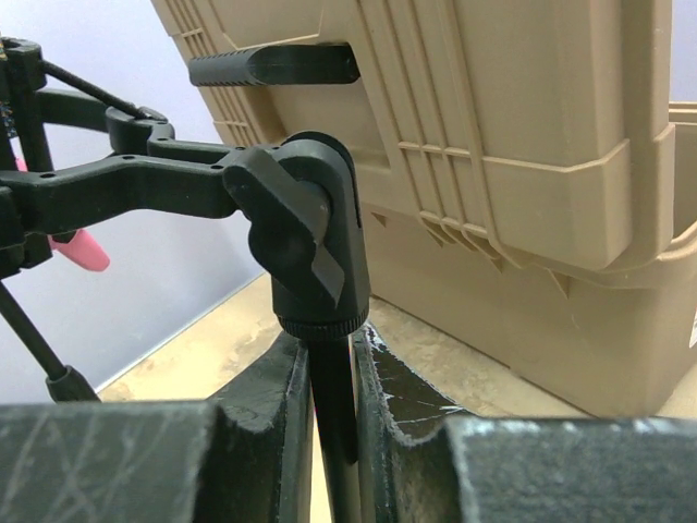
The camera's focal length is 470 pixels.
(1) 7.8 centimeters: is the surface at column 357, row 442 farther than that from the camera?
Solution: yes
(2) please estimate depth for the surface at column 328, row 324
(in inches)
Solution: 4.1 inches
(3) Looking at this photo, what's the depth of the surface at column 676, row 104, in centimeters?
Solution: 40.5 centimeters
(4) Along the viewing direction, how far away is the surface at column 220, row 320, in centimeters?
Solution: 62.3 centimeters
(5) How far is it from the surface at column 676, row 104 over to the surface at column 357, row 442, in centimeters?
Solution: 43.9 centimeters
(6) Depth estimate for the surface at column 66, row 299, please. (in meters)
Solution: 0.579 meters
